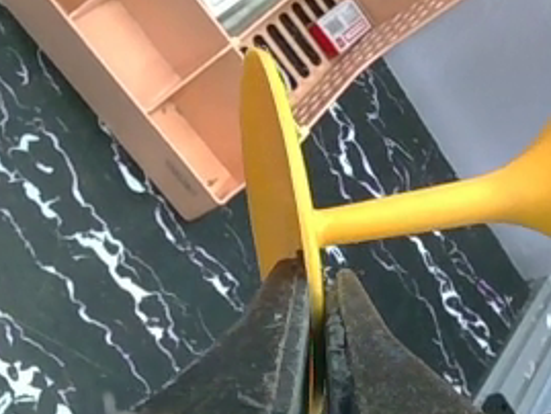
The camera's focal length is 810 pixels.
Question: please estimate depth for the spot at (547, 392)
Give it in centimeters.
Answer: It's roughly 82cm from the lens.

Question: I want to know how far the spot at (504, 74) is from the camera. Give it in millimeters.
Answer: It's 813mm away.

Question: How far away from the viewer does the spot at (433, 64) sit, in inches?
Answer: 33in, roughly.

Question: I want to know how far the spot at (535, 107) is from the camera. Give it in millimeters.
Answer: Its depth is about 809mm.

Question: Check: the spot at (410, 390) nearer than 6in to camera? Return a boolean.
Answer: true

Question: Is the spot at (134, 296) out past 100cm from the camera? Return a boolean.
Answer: false

